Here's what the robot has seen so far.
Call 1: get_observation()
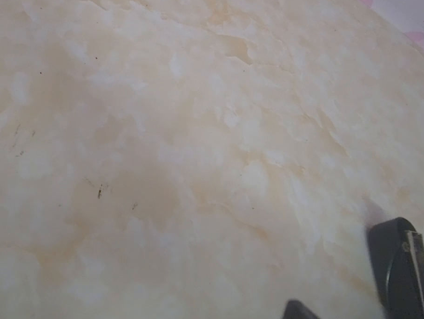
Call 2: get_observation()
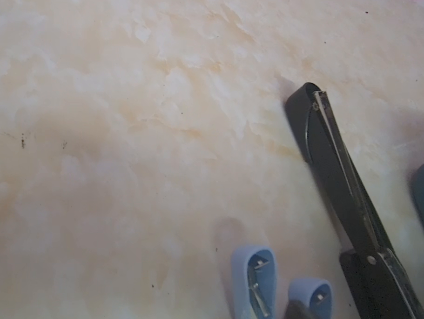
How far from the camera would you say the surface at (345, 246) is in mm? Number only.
311

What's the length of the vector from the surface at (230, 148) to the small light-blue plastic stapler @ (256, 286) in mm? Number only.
101

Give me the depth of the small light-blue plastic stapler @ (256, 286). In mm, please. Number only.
218

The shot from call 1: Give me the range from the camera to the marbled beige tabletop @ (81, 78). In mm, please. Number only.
229

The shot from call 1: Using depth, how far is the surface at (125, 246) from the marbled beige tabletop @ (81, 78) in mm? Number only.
125

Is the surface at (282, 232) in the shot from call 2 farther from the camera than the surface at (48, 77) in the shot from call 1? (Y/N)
Y

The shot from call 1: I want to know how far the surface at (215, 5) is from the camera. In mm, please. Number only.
337

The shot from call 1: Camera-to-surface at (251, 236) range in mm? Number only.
263

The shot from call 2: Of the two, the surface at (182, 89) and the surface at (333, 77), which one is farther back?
surface at (333, 77)

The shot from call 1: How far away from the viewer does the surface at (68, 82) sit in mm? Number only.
221

